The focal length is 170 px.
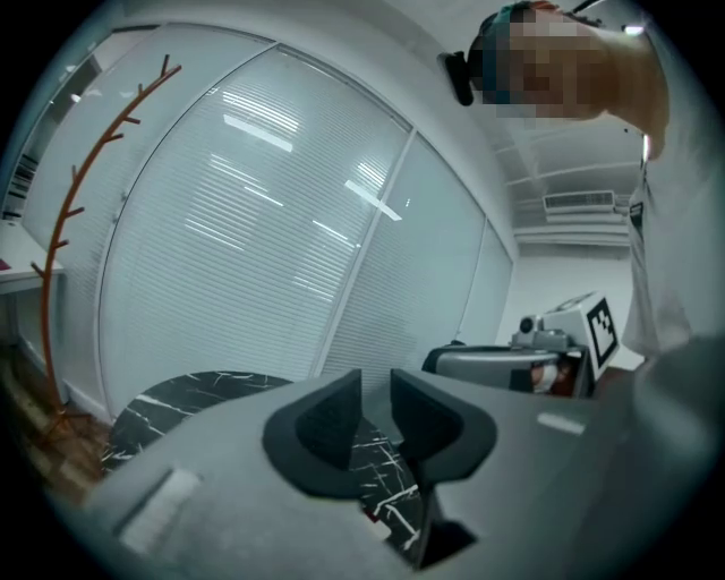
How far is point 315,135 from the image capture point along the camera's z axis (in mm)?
678

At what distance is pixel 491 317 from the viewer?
1.90 metres

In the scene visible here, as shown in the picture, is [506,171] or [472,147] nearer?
[472,147]

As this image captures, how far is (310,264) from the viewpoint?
30.21 inches

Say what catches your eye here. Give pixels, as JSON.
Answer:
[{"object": "bare brown coat stand", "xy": [67, 213]}]

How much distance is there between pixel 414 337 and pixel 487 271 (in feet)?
4.20

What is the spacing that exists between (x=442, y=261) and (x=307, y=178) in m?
1.05

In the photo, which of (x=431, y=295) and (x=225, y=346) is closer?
(x=225, y=346)

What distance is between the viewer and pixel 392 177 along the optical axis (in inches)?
36.10

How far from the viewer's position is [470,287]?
59.09 inches

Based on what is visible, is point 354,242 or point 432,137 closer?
point 354,242

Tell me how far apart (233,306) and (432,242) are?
122.4cm

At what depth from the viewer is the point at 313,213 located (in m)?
0.74

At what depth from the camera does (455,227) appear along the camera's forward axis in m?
1.29

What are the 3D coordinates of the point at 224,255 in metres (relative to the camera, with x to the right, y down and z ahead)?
(-0.579, -0.136, 0.579)

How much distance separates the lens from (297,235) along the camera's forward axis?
72.1cm

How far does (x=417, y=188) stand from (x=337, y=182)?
57.4cm

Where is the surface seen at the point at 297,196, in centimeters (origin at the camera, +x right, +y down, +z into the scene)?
(-31.2, -42.0, 69.4)
